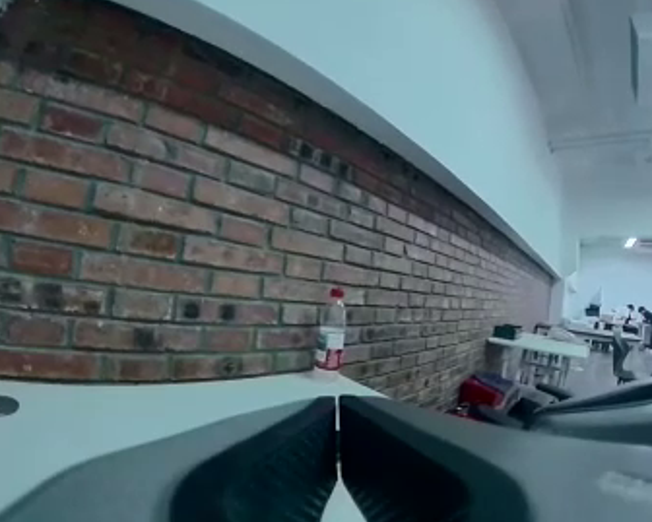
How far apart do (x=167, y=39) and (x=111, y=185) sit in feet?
1.06

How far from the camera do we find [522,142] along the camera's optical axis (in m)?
1.80

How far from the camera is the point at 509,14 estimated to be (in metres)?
1.72

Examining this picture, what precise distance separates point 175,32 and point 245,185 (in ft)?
1.20

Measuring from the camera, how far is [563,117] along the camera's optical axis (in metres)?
2.67

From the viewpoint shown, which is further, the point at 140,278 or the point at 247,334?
the point at 247,334

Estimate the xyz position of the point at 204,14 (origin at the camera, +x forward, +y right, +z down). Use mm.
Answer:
(400, -211, -431)

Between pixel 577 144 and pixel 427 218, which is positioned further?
pixel 577 144

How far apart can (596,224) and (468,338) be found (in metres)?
3.87

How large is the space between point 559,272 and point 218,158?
450.5 centimetres

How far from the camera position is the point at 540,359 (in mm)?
1723

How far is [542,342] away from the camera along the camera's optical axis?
171.4 centimetres

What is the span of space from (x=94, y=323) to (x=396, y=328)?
0.89m

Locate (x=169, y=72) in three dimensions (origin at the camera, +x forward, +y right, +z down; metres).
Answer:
(0.485, -0.311, -0.377)

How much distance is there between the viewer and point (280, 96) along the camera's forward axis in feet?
2.16

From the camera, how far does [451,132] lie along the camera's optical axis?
3.180ft

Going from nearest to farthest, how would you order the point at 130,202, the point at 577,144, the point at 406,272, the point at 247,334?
the point at 130,202 → the point at 247,334 → the point at 406,272 → the point at 577,144

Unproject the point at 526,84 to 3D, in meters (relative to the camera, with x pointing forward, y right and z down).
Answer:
(2.107, 1.815, -1.600)

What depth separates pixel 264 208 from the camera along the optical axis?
2.145 feet

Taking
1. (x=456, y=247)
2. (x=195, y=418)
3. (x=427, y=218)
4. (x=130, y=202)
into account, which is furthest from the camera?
(x=456, y=247)

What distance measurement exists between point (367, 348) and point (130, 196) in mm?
770

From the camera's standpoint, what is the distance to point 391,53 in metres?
0.72
